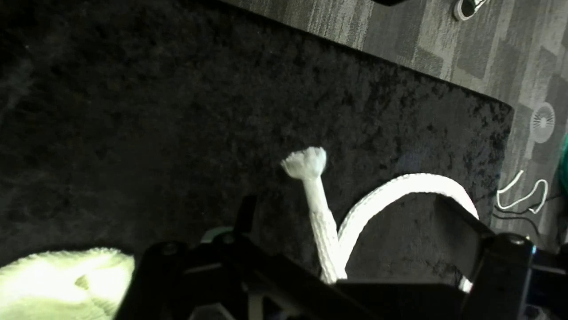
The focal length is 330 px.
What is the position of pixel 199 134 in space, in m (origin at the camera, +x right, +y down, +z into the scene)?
(-0.046, -0.015, 0.175)

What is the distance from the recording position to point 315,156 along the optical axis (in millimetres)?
191

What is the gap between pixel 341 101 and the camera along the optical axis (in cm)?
20.8

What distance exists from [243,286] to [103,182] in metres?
0.103

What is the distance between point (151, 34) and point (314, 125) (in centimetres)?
10.2

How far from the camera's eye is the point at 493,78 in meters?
1.392

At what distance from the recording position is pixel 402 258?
0.825ft

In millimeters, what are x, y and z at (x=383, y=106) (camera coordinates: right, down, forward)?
(67, -38, 222)

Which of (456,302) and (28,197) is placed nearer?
(456,302)

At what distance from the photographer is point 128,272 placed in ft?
0.549

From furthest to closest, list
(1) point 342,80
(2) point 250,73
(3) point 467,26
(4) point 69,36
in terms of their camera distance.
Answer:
(3) point 467,26 → (1) point 342,80 → (2) point 250,73 → (4) point 69,36

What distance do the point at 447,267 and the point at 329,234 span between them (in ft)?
0.468

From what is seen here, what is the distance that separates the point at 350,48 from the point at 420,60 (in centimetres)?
109.8

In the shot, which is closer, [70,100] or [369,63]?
[70,100]

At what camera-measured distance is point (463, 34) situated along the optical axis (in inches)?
50.44

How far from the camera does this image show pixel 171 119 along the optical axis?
169mm

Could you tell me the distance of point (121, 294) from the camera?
0.541ft
